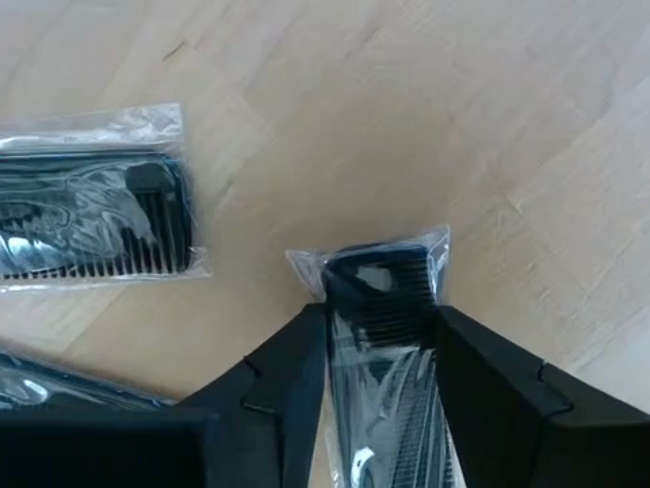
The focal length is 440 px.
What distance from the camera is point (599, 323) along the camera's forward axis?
107 mm

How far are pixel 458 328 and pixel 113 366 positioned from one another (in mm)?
85

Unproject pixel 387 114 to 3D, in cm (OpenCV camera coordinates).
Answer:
(1.3, -2.7, 9.3)

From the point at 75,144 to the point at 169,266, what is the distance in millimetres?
33

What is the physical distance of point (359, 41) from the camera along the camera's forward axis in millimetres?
89

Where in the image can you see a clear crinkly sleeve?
(377, 305)

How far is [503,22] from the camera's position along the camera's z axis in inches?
3.46

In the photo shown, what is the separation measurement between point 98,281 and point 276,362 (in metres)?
0.055

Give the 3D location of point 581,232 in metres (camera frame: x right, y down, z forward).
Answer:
(0.060, -0.003, 0.100)

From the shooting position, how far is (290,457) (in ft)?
0.221

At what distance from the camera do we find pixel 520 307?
0.106 m

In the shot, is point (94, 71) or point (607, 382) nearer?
point (94, 71)

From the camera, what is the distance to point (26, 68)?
9.1 centimetres

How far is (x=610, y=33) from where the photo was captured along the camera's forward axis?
8.8 centimetres

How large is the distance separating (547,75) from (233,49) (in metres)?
0.066

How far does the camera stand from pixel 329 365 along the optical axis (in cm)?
10.4

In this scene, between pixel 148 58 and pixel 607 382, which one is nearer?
pixel 148 58
